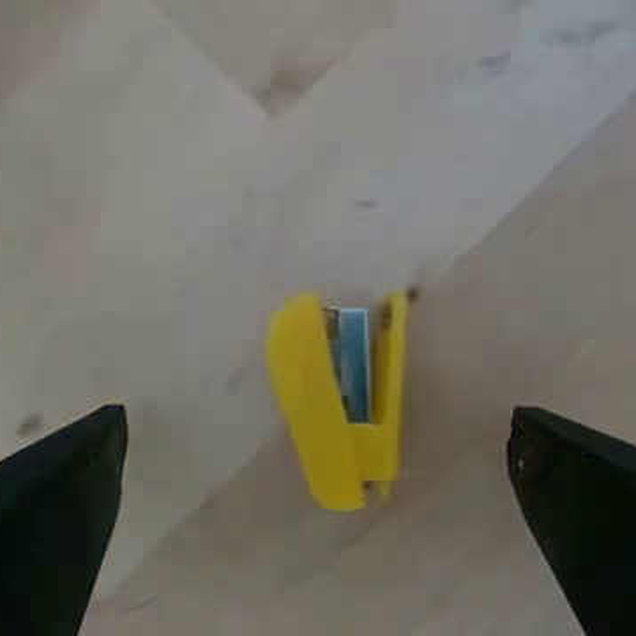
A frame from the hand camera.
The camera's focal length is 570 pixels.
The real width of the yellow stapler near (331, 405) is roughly 2 centimetres.
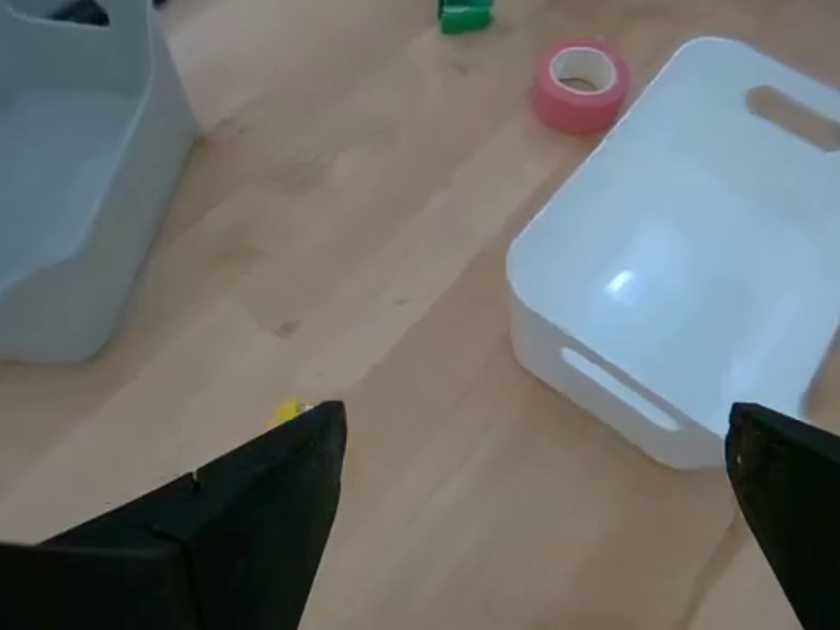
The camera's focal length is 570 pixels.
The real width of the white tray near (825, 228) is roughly 14 centimetres.
